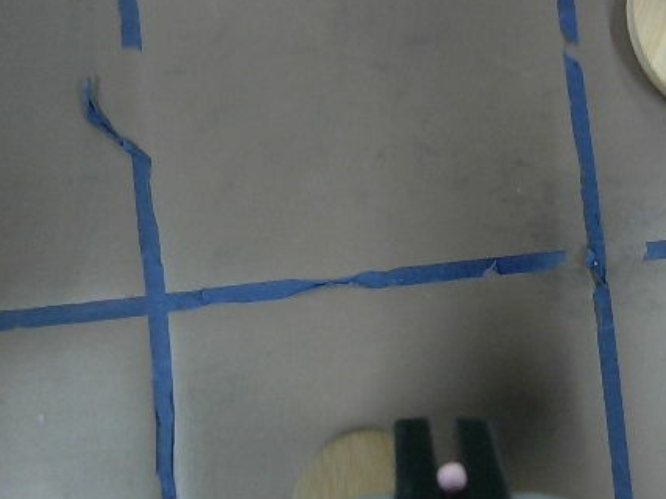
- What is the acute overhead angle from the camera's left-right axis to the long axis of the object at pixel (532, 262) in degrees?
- around 6 deg
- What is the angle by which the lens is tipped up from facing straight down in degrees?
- around 1 deg
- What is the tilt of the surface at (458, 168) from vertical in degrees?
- around 90 deg
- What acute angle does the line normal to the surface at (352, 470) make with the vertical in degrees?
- around 89 deg
